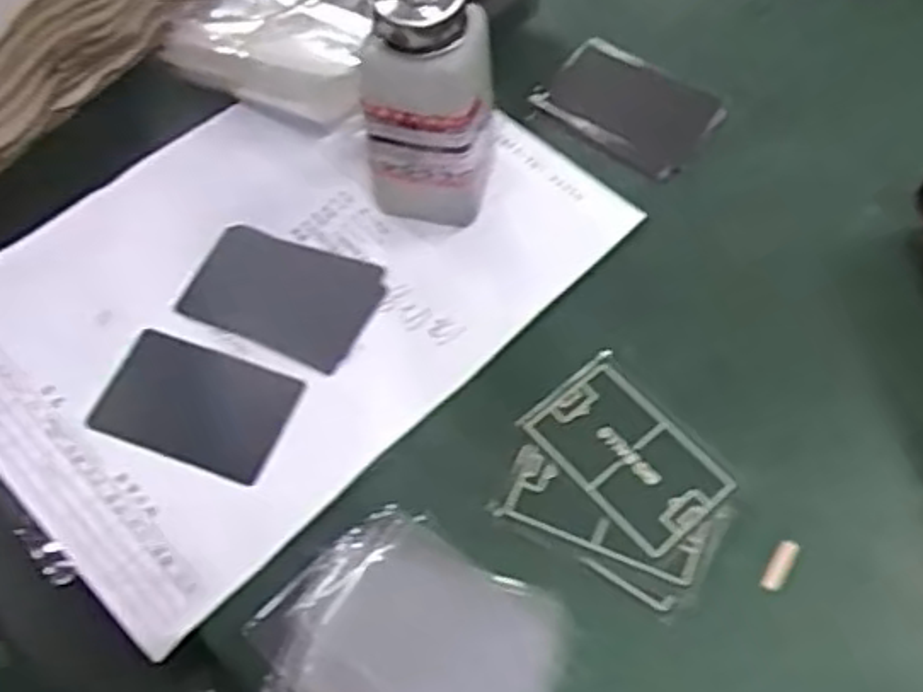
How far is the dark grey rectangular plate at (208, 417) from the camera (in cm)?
44.3
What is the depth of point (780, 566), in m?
0.403
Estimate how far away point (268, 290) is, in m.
0.471
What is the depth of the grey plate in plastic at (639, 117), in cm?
53.6
